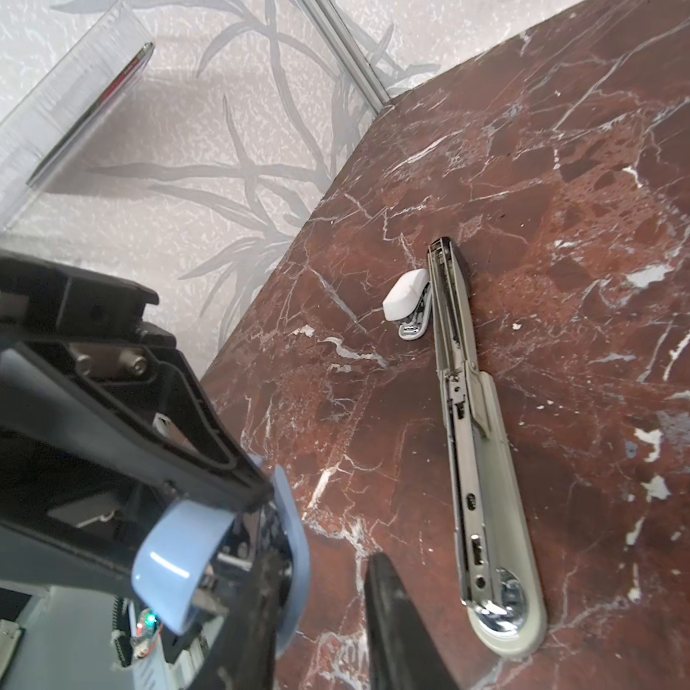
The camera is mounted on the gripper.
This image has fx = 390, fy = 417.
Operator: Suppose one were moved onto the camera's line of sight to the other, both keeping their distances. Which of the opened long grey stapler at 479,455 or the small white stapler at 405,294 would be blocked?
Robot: The small white stapler
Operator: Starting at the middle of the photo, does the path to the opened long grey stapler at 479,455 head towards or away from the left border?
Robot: Away from
